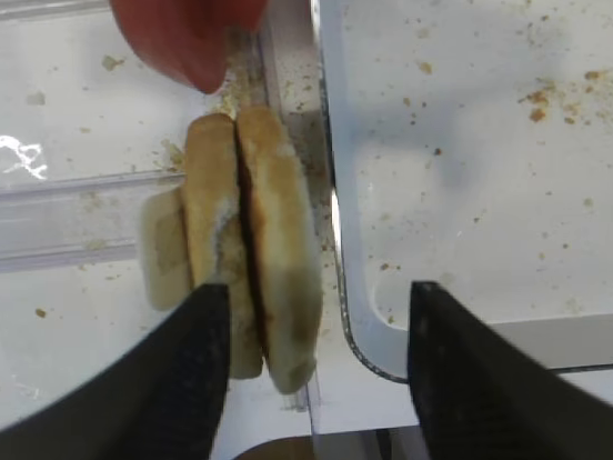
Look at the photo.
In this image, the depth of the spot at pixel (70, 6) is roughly 20.5 cm.
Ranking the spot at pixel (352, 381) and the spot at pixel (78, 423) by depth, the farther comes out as the spot at pixel (352, 381).
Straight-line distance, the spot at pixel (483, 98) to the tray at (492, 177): 3.2 cm.
